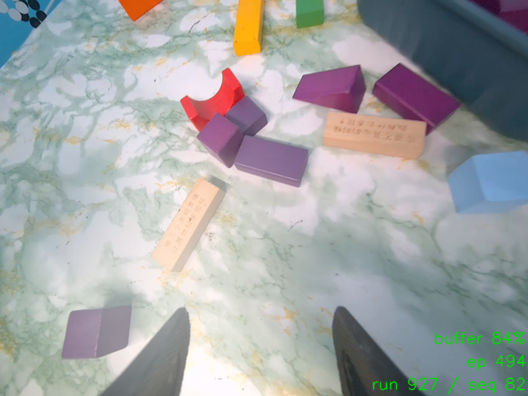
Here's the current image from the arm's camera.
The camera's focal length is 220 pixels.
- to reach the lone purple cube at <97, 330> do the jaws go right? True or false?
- false
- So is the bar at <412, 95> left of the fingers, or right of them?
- right
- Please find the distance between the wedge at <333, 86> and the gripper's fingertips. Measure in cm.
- roughly 18.9 centimetres
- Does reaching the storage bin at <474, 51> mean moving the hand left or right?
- right
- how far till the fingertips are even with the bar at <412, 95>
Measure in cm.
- roughly 14.0 centimetres
